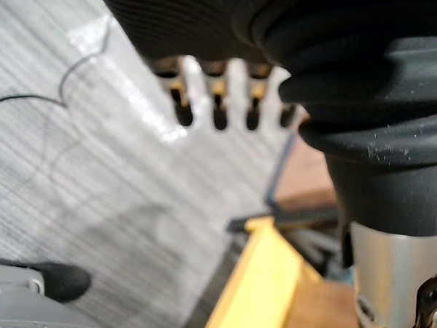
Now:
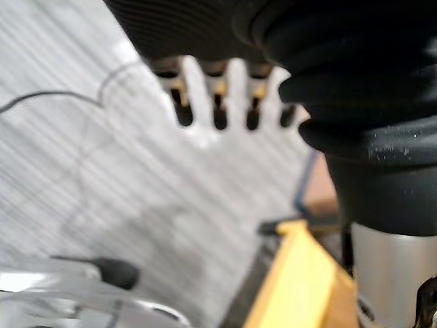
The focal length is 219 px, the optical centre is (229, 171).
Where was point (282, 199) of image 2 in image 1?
[253, 195]
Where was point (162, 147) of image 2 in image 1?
[124, 142]
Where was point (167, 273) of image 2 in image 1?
[128, 275]
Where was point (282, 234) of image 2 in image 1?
[250, 231]
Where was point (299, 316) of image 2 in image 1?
[263, 313]
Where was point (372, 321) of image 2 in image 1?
on the gripper
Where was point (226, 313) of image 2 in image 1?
[192, 313]
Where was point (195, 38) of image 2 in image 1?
on the gripper
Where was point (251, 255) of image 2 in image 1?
[220, 253]
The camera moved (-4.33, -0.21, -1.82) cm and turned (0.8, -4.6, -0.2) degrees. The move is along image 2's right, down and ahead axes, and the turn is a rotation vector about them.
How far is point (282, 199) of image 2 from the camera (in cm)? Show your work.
Match in image 1: (253, 195)
Lens distortion: small
Corrected for the turn = (253, 195) rotated by (-0.8, 4.6, 0.2) degrees = (271, 199)
Parallax in x = 271 - 282 = -11 px
Pixels from centre = 271 - 229 = 42 px
Depth = (focal length * move right - pixels from centre * move ahead) / parallax = (219 * (-4.33) - 42 * (-1.82)) / (-11) = (-948.27 - (-76.44)) / (-11) = -871.83 / (-11) = 79.3 cm
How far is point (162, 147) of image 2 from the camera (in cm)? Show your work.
Match in image 1: (124, 142)
Lens distortion: small
Corrected for the turn = (124, 142) rotated by (-0.8, 4.6, 0.2) degrees = (145, 146)
Parallax in x = 145 - 162 = -17 px
Pixels from centre = 145 - 229 = -84 px
Depth = (focal length * move right - pixels from centre * move ahead) / parallax = (219 * (-4.33) - (-84) * (-1.82)) / (-17) = (-948.27 - 152.88) / (-17) = -1101.15 / (-17) = 64.8 cm
